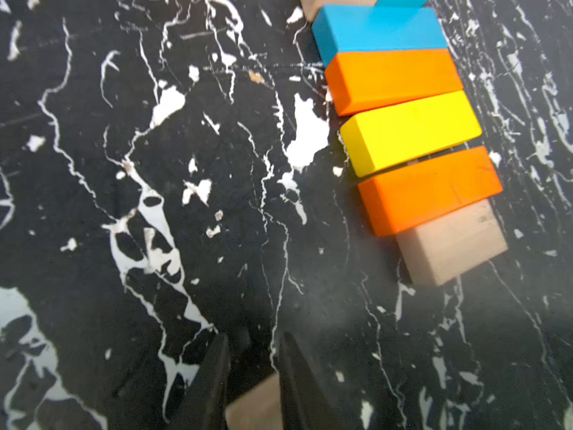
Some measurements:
Measured at the fingertips, my distance to the blue bar at (x=349, y=29) is 16.3cm.
The TCP must translate sideways to align with the orange bar at (x=421, y=191), by 8.9cm to the right.
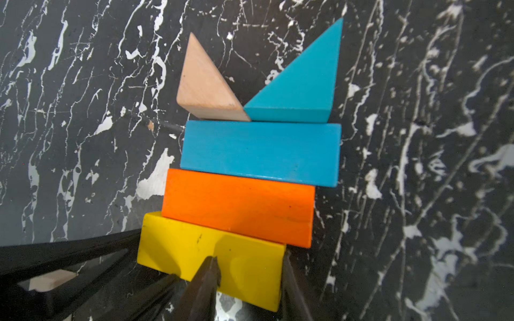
Measured at the fingertips, my distance to the wood block at (x=206, y=97) is 8.2cm.
